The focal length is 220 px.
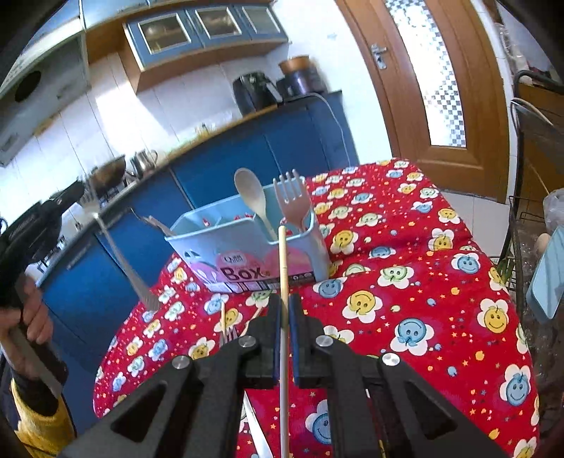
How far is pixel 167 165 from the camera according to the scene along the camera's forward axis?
68.7cm

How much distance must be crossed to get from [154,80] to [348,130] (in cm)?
133.8

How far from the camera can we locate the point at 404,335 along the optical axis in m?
0.154

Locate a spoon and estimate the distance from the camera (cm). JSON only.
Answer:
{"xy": [251, 197], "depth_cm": 24.7}

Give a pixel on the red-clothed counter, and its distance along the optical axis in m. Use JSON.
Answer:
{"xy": [405, 282], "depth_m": 0.194}

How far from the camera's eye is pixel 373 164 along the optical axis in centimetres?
45.1

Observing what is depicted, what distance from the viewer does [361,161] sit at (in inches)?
59.49

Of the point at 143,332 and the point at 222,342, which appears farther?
the point at 143,332

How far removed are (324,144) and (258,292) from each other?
3.985ft

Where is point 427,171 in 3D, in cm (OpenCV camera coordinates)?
(97.8, -49.3, 115.9)

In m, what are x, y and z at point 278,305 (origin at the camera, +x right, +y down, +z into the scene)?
(-0.002, 0.030, 0.105)

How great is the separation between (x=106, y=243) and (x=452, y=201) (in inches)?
70.86

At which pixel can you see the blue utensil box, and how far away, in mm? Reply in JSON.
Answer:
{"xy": [247, 254], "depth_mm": 236}

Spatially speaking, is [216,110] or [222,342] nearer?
[222,342]

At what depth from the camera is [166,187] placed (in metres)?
0.706

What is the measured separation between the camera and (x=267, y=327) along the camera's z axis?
3.44 inches

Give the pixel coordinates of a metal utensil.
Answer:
(120,254)

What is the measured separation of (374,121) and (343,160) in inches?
14.96

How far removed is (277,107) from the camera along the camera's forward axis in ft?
3.008

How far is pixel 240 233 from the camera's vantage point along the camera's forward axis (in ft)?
0.714
